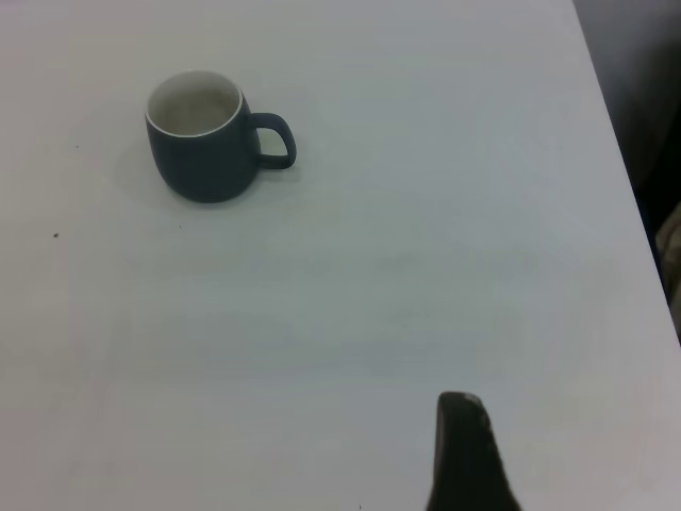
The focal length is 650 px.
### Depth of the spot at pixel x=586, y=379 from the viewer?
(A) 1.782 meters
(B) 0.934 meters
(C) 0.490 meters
C

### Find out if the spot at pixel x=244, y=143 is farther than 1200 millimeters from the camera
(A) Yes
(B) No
B

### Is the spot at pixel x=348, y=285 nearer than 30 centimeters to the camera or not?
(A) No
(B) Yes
A

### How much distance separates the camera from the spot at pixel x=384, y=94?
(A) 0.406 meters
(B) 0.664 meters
B

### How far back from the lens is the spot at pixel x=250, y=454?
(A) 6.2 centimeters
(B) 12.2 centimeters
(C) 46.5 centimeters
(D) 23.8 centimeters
C

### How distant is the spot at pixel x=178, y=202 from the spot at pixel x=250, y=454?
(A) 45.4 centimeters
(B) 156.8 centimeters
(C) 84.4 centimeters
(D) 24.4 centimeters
D

